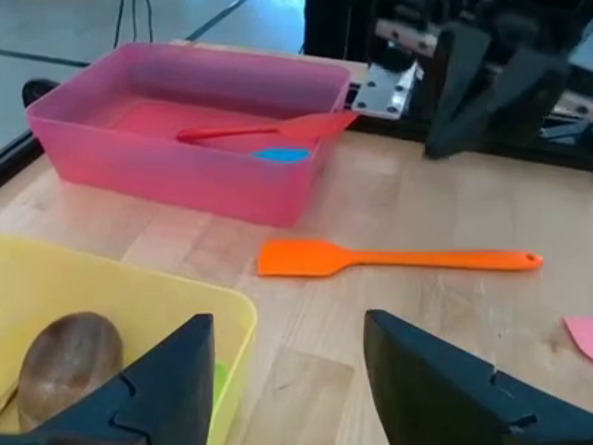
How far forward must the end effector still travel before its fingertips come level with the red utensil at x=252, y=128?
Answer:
Estimated 40.1 centimetres.
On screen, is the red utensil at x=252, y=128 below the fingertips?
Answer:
No.
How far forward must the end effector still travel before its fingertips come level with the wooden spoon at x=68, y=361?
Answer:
Estimated 13.0 centimetres.
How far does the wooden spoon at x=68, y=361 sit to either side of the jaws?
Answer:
10.7 centimetres left to line up with the wooden spoon at x=68, y=361.
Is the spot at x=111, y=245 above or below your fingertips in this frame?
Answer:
The spot at x=111, y=245 appears above the fingertips in the frame.
